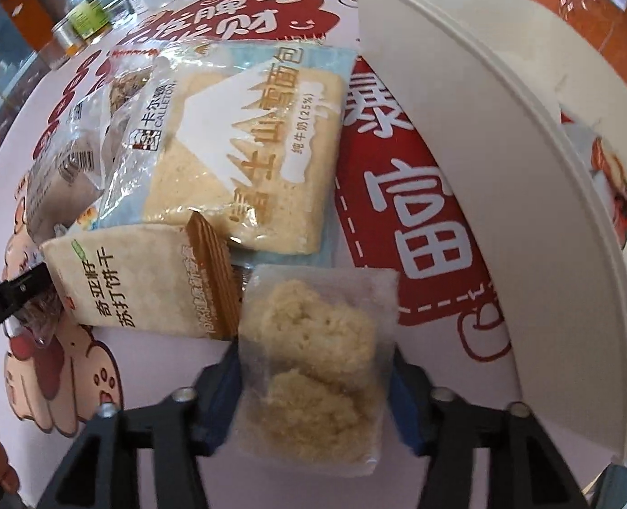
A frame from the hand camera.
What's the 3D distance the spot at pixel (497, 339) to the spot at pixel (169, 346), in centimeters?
17.1 centimeters
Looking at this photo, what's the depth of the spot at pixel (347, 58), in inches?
5.3 inches
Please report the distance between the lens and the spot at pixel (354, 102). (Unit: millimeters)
163 millimeters
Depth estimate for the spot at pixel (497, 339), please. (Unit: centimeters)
11.5 centimeters
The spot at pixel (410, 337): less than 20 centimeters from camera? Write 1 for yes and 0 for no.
1
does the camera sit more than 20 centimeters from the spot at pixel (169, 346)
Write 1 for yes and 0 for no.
0
